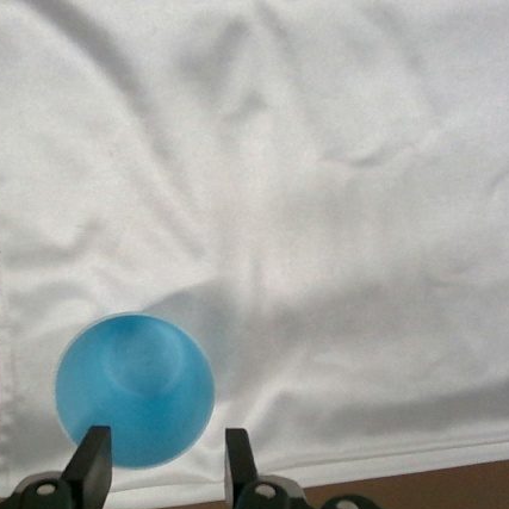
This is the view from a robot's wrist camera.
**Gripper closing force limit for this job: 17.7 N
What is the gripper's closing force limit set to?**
17.7 N

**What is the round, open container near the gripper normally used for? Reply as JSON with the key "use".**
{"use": "holding drinks"}

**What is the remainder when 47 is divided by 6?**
The remainder is 5, because 6 times 7 is 42.

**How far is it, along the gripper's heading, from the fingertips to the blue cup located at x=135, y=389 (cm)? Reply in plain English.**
About 7.3 centimetres along the axis.

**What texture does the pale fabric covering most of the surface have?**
Wrinkled, with soft creases

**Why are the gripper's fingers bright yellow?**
The gripper's fingers aren't yellow; they are black.

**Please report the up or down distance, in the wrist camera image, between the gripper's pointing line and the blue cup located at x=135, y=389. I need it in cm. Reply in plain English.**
Just 0.6 centimetres up.

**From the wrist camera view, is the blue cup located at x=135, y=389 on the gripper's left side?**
Yes

